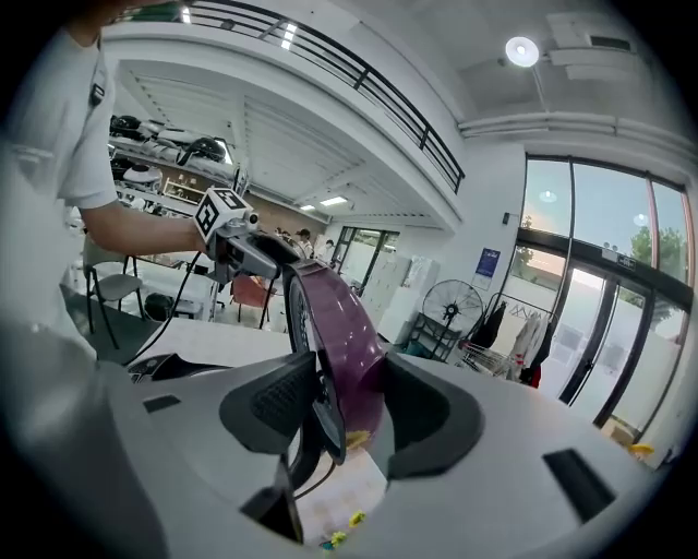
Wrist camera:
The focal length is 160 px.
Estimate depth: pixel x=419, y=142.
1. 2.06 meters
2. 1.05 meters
1
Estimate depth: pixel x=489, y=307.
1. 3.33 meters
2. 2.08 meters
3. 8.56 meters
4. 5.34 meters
2
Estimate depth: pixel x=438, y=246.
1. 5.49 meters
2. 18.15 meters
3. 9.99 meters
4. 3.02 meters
4
